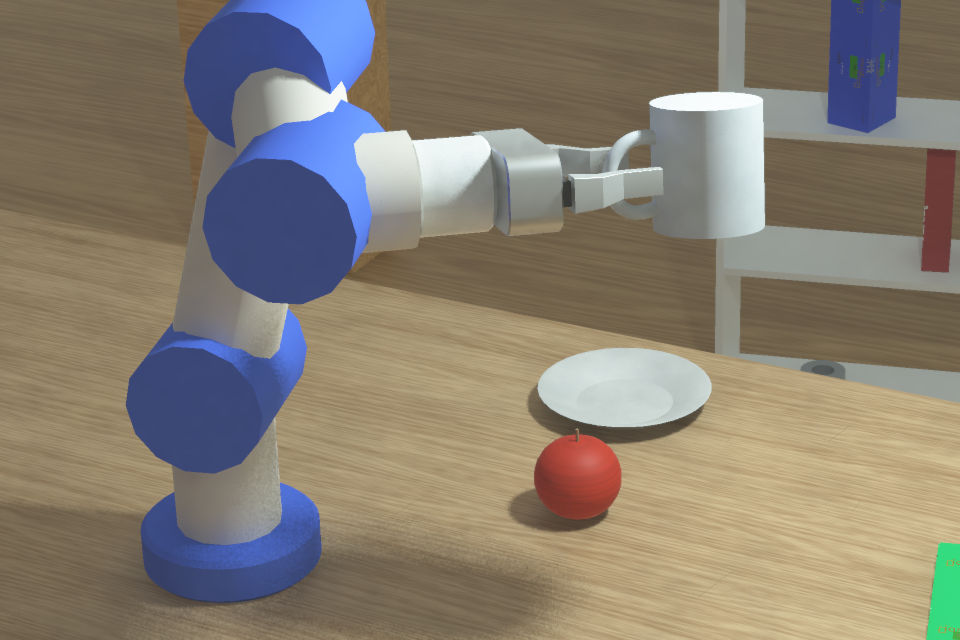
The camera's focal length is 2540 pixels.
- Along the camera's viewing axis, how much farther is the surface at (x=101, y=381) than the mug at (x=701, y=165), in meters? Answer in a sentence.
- How much farther the surface at (x=101, y=381) is than the mug at (x=701, y=165) from the camera: 0.51 m.
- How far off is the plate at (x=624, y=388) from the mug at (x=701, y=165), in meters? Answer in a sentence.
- Between the mug at (x=701, y=165) and the plate at (x=624, y=388), the distance is 0.49 m.
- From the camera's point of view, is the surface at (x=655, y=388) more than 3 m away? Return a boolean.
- false
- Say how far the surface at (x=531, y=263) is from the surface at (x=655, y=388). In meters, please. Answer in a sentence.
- In the real scene, the surface at (x=531, y=263) and the surface at (x=655, y=388) are separated by 1.86 m, point to point.
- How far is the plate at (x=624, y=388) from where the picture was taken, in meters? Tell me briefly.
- The camera depth at the plate at (x=624, y=388) is 2.13 m.
